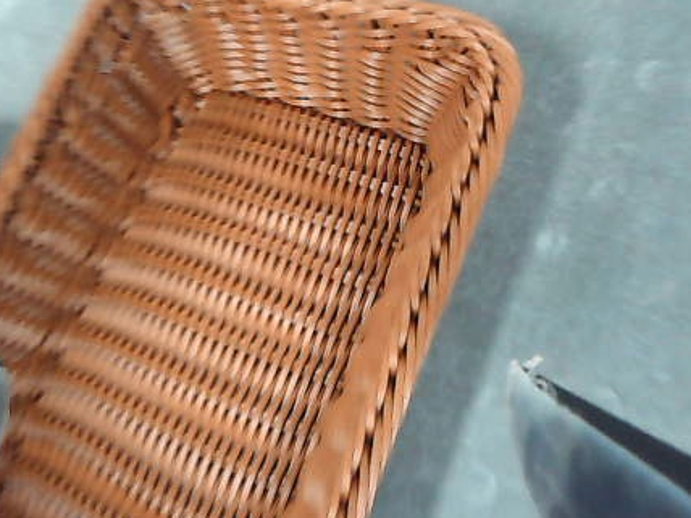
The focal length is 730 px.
Tell me how much farther the gripper must advance to line up with the empty basket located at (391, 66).
A. 0.400 meters
B. 0.871 meters
C. 0.085 meters
D. 0.184 meters

D

Operator question: is the empty basket to the gripper's left in this view?
A. No
B. Yes

A

Going by the picture from the wrist, should the gripper shift up or shift down to point at the empty basket?
A. down
B. up

B

